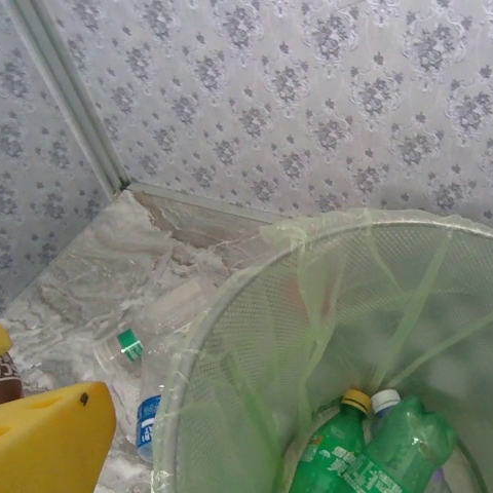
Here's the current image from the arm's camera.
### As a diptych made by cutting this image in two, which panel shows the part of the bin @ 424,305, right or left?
right

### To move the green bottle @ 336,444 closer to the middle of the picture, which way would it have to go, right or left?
left

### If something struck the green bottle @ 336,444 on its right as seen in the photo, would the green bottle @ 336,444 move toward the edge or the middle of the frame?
the middle

